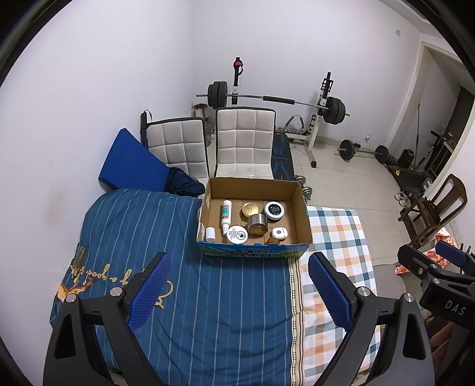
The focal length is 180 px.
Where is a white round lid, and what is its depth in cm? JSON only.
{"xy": [237, 234], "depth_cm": 58.9}
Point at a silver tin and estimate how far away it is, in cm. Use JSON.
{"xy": [257, 225], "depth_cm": 59.4}
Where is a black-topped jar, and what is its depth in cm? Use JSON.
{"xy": [273, 210], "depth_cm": 67.1}
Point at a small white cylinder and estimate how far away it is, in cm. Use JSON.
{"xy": [210, 234], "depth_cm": 59.6}
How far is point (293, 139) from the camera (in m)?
2.37
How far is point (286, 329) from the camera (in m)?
0.43
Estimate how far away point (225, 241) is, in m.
0.61
